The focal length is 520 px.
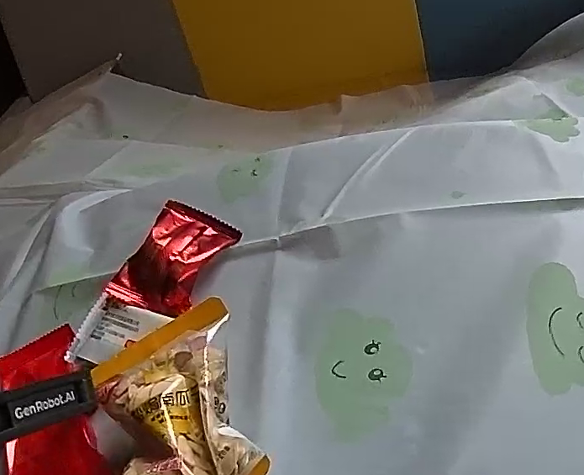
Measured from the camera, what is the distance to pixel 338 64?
2.710 feet

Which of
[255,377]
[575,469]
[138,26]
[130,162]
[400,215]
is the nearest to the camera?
[575,469]

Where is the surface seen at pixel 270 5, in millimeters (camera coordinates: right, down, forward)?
(-44, -388, 792)

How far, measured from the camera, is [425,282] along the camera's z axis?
25.2 centimetres

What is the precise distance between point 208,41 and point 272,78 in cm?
13.0

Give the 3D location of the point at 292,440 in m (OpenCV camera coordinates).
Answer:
(0.000, 0.088, 0.213)

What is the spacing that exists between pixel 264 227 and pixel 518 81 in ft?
1.51

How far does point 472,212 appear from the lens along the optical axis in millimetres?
276

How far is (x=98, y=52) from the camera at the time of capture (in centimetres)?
88.7

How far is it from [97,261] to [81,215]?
0.268ft

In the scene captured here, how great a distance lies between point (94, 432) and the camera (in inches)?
9.80

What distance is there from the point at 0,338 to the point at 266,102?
2.120 feet

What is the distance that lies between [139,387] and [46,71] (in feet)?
3.01

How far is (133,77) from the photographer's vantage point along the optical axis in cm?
90.5

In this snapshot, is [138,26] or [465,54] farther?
[138,26]

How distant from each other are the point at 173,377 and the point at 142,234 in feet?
0.52

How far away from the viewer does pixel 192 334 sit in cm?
23.8

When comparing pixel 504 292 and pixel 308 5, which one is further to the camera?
pixel 308 5

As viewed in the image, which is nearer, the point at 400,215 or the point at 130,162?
the point at 400,215

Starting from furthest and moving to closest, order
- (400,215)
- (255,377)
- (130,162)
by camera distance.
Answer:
(130,162), (400,215), (255,377)

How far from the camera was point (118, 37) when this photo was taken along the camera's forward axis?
34.05 inches

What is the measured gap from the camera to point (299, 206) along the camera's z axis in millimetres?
323

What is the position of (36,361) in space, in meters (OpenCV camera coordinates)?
(-0.152, 0.063, 0.274)
